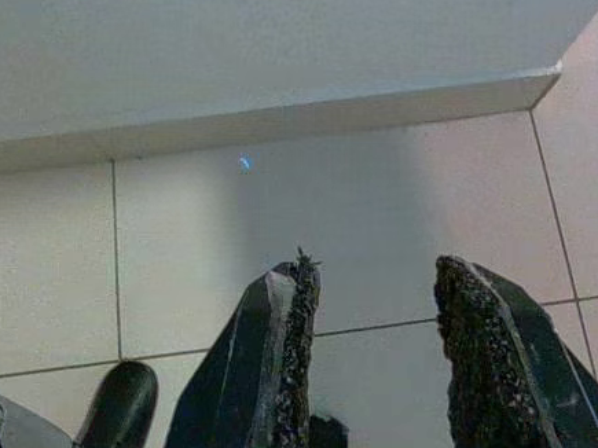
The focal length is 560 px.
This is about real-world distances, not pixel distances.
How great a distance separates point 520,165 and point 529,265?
0.458 ft

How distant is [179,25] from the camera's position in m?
0.507

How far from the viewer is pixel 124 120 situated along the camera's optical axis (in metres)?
0.665

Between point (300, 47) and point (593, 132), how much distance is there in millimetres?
456

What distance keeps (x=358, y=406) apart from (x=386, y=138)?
1.162 ft

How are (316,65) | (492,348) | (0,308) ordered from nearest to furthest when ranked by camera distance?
(492,348)
(316,65)
(0,308)

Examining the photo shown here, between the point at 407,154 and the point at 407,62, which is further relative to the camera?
the point at 407,154

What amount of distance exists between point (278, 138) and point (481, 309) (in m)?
0.675

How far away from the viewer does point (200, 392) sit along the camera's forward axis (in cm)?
7.6

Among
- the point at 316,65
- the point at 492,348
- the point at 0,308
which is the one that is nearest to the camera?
the point at 492,348

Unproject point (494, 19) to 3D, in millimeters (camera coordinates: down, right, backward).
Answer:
(-212, 203, -561)

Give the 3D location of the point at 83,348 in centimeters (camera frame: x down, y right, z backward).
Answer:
(15.0, -26.1, -69.6)

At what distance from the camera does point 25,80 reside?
566 mm

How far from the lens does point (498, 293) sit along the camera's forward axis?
0.293 ft

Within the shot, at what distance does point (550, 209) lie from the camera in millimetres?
731

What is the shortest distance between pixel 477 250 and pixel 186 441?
69.4 cm

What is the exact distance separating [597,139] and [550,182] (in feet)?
0.315

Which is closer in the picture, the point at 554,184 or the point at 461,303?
the point at 461,303

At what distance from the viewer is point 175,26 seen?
50.9cm

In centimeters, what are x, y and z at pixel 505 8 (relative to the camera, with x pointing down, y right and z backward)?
(-21.7, 20.8, -54.4)

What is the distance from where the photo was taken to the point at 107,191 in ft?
2.480

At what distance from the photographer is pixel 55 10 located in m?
0.472
